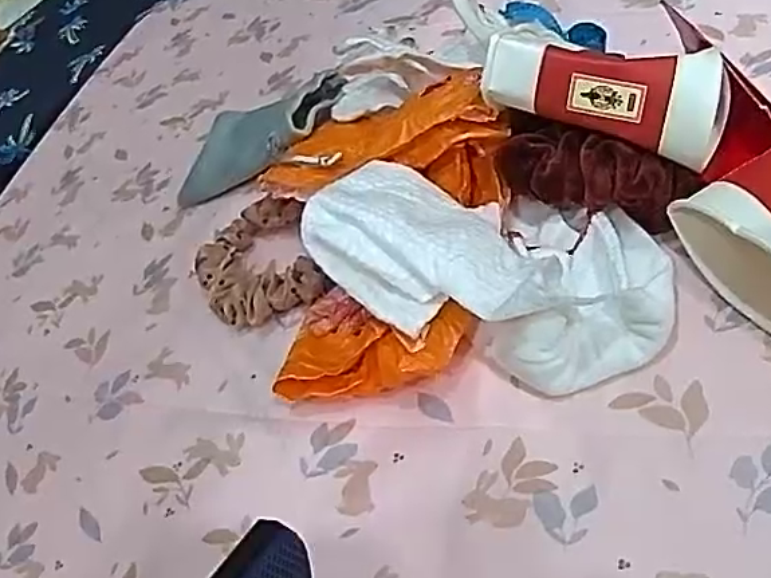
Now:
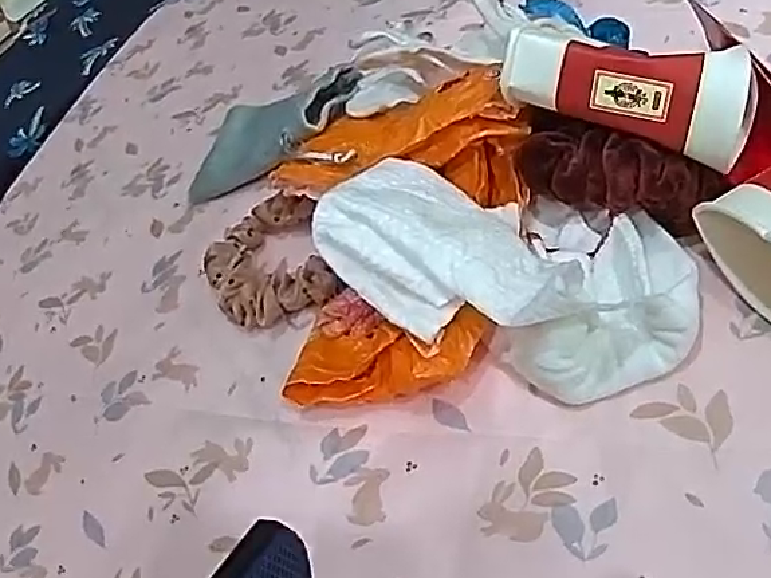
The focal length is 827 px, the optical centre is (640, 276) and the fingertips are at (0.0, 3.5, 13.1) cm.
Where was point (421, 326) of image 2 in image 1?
[407, 322]
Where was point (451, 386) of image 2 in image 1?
[435, 380]
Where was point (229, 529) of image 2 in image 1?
[223, 522]
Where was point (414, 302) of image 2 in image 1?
[400, 299]
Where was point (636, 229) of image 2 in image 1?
[613, 227]
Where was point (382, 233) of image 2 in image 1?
[368, 232]
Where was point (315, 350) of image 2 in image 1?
[304, 348]
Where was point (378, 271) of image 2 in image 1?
[365, 269]
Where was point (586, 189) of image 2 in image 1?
[564, 189]
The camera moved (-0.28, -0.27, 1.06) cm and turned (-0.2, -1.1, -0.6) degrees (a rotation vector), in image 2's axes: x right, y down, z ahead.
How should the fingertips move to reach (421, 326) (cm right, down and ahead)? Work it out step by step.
Same point in image 1: (407, 322)
Lens distortion: small
With the camera's turn undone = (407, 322) rotated by (0.2, 1.1, 0.6) degrees = (424, 317)
Shift in y = 317 - 326 = -9 px, too small to triangulate
Estimated depth ≈ 27.3 cm
Right of the camera ≈ -7.4 cm
Down from the camera ≈ 1.7 cm
From the fingertips = (right, down, depth) - fingertips = (-7.4, 1.7, 27.3) - (0.0, 3.5, 13.1) = (-7.4, -1.8, 14.2) cm
Between the fingers? no
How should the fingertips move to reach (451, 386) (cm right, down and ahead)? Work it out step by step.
Same point in image 1: (435, 380)
Lens distortion: small
With the camera's turn undone = (435, 380) rotated by (0.2, 1.1, 0.6) degrees = (451, 375)
Shift in y = 375 - 386 = -11 px
Pixels from centre = 375 - 276 = 99 px
Depth = (focal length · move down - pixels from centre · move ahead) / shift = (827 · (-0.27) - 99 · 1.06) / (-11) = (-223.29 - 104.94) / (-11) = -328.23 / (-11) = 29.8 cm
Right of the camera ≈ -7.0 cm
Down from the camera ≈ 4.1 cm
From the fingertips = (right, down, depth) - fingertips = (-7.0, 4.1, 29.8) - (0.0, 3.5, 13.1) = (-7.0, 0.6, 16.7) cm
Between the fingers? no
